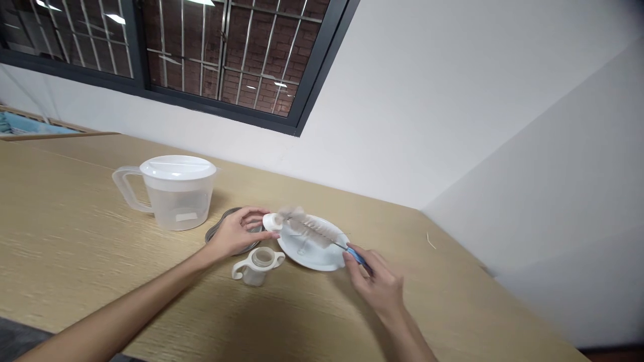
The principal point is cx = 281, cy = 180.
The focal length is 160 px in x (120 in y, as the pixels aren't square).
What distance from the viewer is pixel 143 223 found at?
39.6 cm

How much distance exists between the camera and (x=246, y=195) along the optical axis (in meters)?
0.580

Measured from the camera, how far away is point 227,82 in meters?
1.501

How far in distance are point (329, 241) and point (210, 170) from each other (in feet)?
1.020

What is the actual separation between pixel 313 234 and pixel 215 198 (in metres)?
0.379

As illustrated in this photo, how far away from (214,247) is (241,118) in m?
0.767

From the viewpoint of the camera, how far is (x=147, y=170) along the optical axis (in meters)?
0.298

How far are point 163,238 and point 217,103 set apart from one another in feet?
2.551

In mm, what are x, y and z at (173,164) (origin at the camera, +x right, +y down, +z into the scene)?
(-220, -42, 317)

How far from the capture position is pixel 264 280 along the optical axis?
1.023 ft

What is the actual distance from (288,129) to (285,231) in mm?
625

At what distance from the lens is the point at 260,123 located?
2.559ft

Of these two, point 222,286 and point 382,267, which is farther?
point 222,286

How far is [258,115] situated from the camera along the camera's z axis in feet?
2.516

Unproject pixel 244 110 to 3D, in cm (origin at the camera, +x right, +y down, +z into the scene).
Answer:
(-18.3, -45.1, 76.0)

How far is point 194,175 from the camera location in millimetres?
326

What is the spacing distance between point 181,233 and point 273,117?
0.720 metres

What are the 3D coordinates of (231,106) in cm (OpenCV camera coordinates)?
(-24.4, -47.2, 75.5)

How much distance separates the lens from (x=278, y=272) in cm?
34.3
